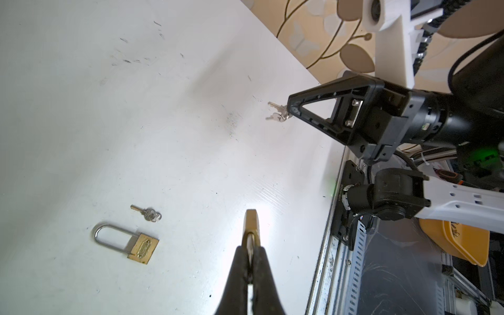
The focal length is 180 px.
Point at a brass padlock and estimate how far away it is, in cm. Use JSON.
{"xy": [146, 244], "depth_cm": 23.4}
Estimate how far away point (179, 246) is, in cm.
26.0
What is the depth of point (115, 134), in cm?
25.6
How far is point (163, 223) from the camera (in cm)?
25.7
